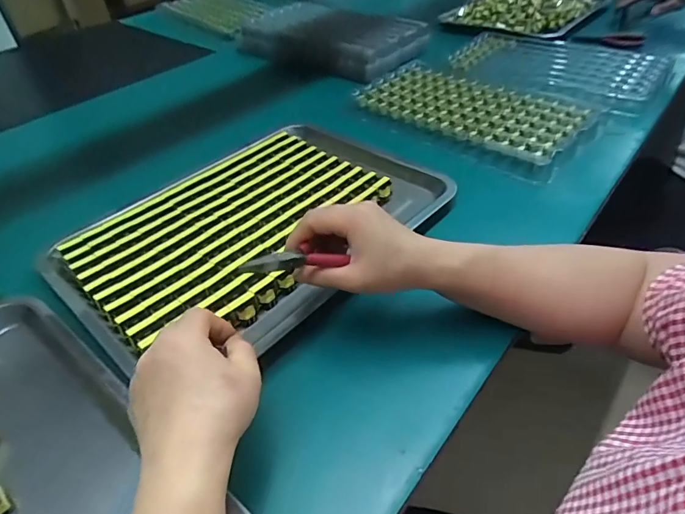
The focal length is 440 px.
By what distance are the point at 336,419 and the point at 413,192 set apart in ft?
0.95

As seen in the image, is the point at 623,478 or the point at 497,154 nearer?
the point at 623,478

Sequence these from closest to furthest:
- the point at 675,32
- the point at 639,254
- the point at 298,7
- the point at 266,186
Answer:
the point at 639,254, the point at 266,186, the point at 675,32, the point at 298,7

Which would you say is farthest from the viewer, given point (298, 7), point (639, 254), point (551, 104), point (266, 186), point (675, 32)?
point (298, 7)

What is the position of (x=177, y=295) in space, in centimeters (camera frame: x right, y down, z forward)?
(-14.8, 3.5, 39.8)

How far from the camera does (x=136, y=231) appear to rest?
1.563 feet

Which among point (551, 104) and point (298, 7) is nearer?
point (551, 104)

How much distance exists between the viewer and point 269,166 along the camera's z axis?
0.56 meters

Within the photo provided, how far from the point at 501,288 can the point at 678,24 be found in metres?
0.85

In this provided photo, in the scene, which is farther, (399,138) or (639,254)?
(399,138)

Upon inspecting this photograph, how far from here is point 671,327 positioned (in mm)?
299

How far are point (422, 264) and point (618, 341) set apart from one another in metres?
0.17

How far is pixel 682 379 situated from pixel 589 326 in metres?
0.09

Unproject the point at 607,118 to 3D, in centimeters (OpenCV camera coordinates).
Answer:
(37.0, -19.4, 61.6)

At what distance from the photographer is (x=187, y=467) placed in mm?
219

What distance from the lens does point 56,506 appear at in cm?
29.3

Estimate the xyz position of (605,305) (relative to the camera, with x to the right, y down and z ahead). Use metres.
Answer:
(0.205, 0.038, 0.345)

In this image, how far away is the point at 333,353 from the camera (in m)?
0.38

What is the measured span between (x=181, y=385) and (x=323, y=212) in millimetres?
162

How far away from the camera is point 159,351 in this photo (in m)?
0.25

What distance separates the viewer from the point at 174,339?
0.26 m

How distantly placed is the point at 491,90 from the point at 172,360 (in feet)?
2.06

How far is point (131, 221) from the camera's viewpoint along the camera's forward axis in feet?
1.61
